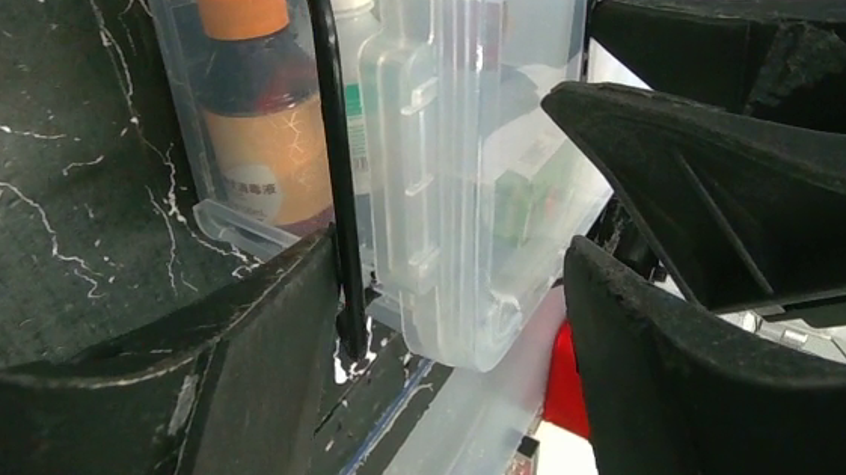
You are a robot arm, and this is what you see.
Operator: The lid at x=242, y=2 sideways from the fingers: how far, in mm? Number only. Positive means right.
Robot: -66
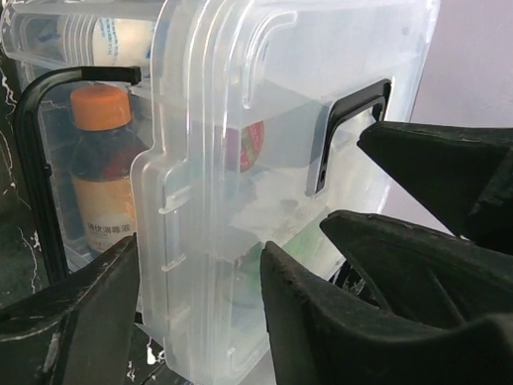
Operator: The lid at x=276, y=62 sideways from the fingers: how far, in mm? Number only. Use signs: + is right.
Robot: +24
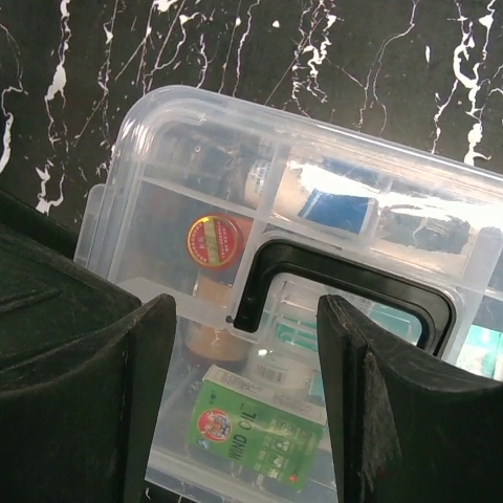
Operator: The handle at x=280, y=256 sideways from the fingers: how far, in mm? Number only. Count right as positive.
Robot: +13
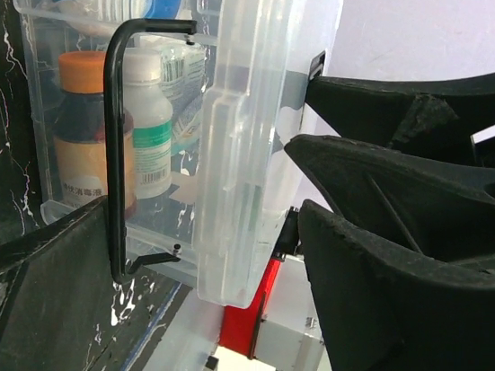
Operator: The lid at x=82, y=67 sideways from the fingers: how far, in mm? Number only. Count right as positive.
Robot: -61
